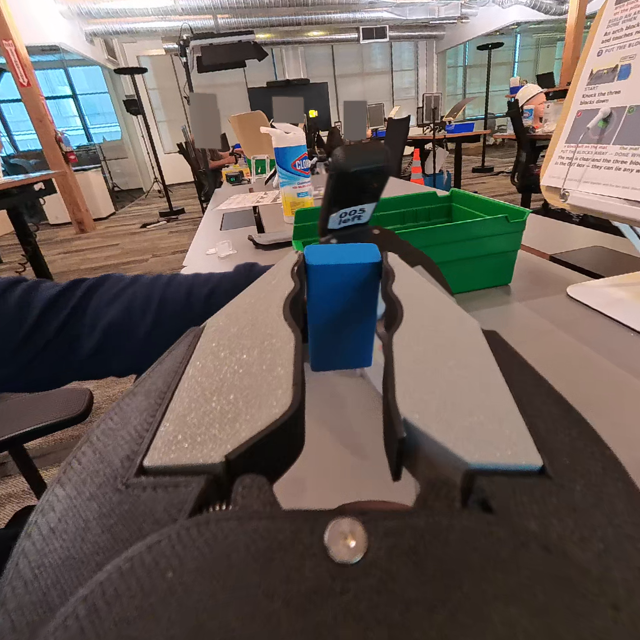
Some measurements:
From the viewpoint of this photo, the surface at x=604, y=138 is 34.1 centimeters away.
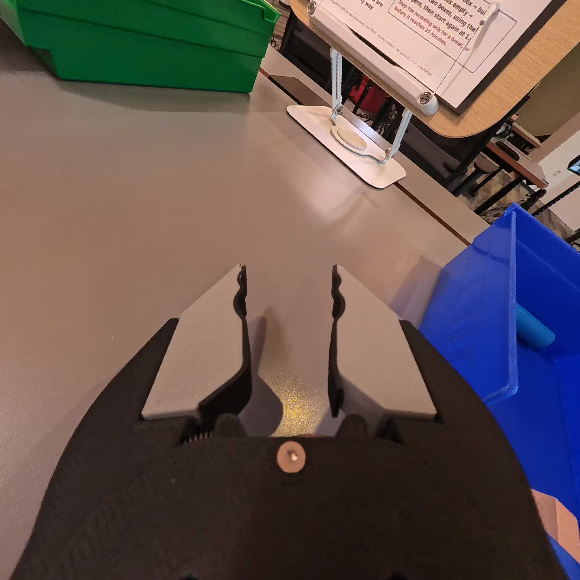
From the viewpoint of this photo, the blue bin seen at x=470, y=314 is 17.5 centimeters away.
